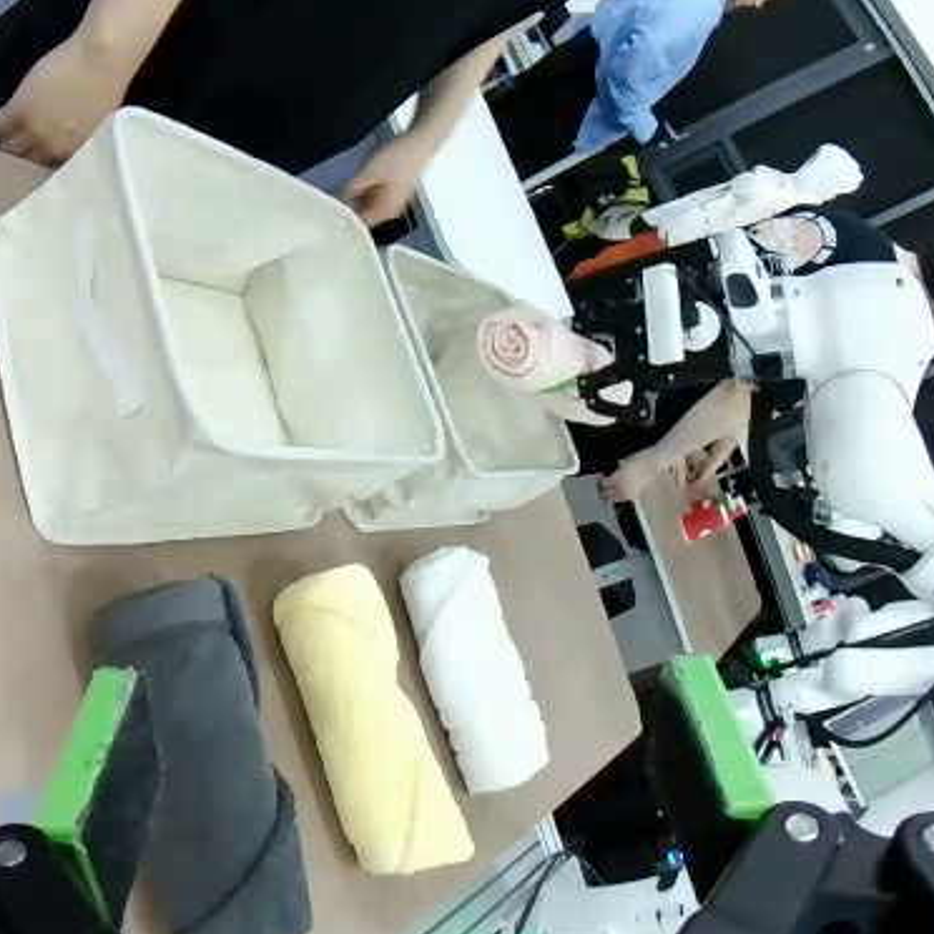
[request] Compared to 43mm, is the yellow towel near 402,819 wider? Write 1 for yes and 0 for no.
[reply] 1
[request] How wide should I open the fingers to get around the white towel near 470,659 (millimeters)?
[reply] 84
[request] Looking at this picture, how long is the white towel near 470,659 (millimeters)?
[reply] 213
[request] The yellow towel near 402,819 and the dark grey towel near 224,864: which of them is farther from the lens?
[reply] yellow towel
